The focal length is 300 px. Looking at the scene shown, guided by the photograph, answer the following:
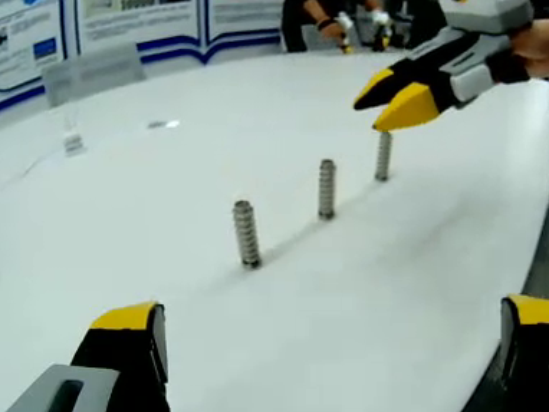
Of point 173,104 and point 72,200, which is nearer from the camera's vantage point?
point 72,200

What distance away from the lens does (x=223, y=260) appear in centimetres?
25.5

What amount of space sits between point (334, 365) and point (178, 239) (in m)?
0.18

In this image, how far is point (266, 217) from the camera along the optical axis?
299mm

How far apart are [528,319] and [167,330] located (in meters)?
0.21

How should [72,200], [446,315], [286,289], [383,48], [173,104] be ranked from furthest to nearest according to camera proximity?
[383,48] → [173,104] → [72,200] → [286,289] → [446,315]

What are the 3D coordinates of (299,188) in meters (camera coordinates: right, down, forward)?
(0.028, -0.019, 0.339)

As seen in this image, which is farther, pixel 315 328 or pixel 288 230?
pixel 288 230

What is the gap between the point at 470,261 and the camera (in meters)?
0.22

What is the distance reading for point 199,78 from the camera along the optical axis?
0.93 meters

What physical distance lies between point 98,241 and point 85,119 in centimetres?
54.1

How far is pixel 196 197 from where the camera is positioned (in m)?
0.34

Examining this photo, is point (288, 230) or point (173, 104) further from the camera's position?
point (173, 104)

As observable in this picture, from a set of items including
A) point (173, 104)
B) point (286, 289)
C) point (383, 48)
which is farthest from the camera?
point (383, 48)

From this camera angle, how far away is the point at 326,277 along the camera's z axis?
23.0 centimetres

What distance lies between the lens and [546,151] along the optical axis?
1.205 ft

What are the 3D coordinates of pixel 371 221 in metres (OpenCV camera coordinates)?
(0.092, 0.016, 0.280)

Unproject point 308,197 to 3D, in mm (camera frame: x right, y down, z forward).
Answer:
(36, -9, 323)

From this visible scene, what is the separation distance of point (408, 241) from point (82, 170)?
0.46m

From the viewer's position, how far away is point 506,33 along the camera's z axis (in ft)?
0.52

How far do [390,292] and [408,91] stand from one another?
0.15 metres

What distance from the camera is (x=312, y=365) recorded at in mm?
172

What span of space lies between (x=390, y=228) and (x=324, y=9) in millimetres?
1384
